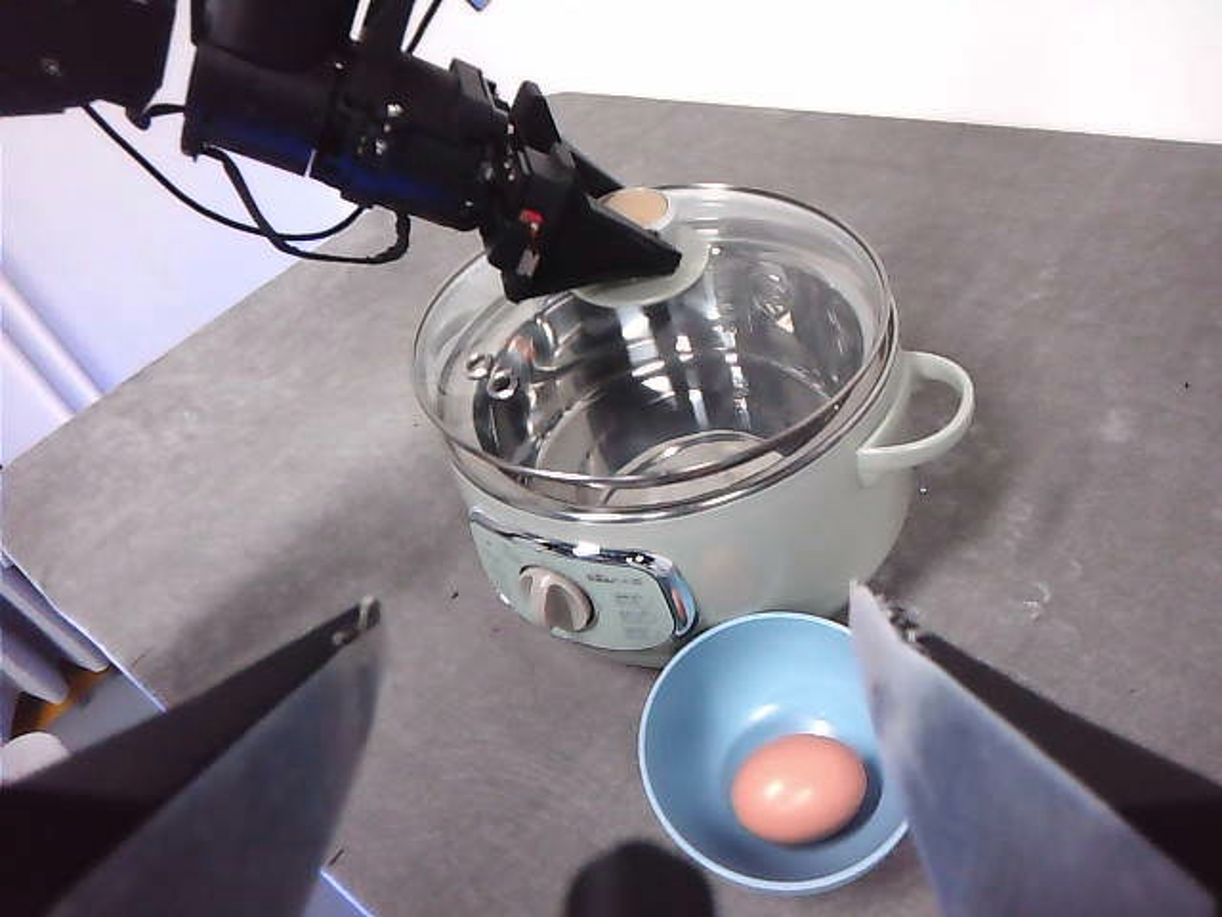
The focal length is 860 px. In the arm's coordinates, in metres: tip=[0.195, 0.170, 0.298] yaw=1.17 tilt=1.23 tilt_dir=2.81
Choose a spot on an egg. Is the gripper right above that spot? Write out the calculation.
Egg: pixel (797, 789)
Spot straight below the gripper: below the image
Error right in the image ≈ 0.028 m
Error up in the image ≈ 0.097 m
Image right, in the arm's axes = (cos(yaw), sin(yaw)) = (cos(1.17), sin(1.17)) = (0.390, 0.921)
Image up, in the arm's axes = (-sin(yaw), cos(yaw)) = (-0.921, 0.390)
Move = error right × image right + error up × image up = 0.028 × (0.390, 0.921) + 0.097 × (-0.921, 0.390) = (-0.078, 0.064) m
Goal = tip + move = (0.195, 0.170) + (-0.078, 0.064) = (0.117, 0.234) m
Length of the move = √((-0.078)² + 0.064²) = 0.101 m
Lined up (within 0.02 m)? 0.101 ≥ 0.02, so no
